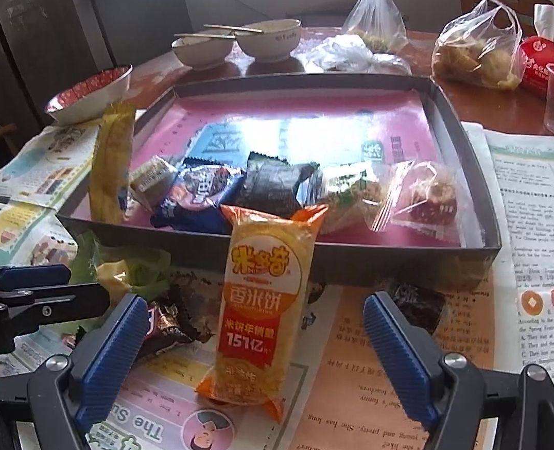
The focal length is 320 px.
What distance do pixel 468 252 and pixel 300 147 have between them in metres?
0.169

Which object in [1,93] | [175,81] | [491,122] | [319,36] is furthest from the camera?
[1,93]

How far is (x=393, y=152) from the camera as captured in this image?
245 millimetres

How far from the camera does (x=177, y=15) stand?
3.553ft

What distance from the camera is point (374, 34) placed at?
430 millimetres

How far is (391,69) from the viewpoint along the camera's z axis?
1.041 feet

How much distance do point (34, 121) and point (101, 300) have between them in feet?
4.354

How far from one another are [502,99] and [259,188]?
374mm

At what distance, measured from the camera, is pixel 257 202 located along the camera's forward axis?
0.574ft

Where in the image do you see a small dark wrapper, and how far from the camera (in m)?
[418,304], 0.141 m

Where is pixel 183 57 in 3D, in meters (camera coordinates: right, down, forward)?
(-0.158, -0.288, 0.472)

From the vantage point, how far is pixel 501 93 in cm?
32.9

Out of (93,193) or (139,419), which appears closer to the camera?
(139,419)

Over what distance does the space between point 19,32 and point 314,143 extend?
1201mm

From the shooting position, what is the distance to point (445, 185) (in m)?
0.163

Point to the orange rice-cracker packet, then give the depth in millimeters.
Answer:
[256,304], 133 millimeters

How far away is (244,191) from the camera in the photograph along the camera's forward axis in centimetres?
18.3

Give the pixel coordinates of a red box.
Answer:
(538, 62)

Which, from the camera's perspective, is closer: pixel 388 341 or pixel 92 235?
pixel 388 341

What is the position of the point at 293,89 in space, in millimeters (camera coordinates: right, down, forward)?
(19, -149, 327)
